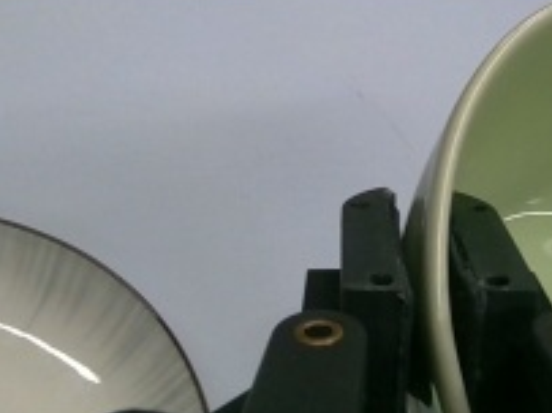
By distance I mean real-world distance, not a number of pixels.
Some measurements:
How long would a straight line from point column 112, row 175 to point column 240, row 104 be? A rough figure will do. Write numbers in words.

Eight centimetres.

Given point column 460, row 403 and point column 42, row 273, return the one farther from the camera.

Point column 42, row 273.

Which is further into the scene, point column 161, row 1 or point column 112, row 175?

Point column 161, row 1.

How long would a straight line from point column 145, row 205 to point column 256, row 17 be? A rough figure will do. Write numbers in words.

Fifteen centimetres.

